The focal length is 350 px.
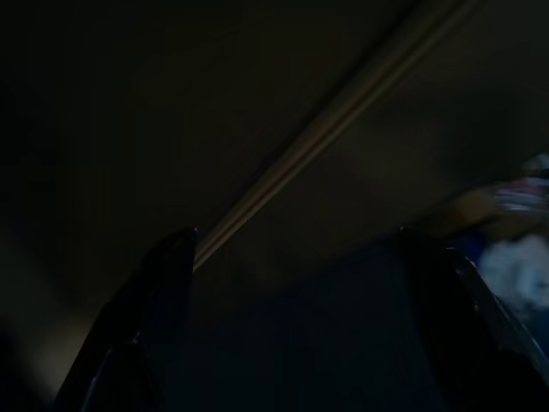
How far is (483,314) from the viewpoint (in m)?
0.069

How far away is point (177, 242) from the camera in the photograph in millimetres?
98

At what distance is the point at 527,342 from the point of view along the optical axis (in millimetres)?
64

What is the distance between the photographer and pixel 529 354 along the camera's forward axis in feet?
0.202

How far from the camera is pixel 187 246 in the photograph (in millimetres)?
102

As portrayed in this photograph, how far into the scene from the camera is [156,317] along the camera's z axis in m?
0.075

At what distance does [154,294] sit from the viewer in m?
0.077

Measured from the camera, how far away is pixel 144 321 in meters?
0.070

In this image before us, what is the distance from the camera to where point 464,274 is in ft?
0.253
